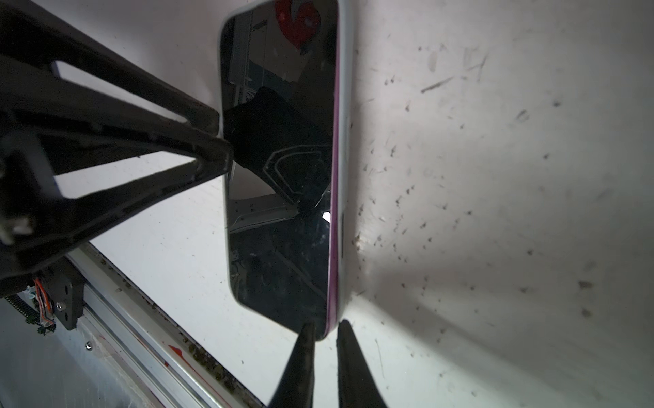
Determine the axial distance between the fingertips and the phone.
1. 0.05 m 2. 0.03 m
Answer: 1. 0.05 m
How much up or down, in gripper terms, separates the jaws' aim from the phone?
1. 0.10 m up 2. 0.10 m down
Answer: 1. 0.10 m up
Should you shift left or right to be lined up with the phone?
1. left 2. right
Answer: 1. left
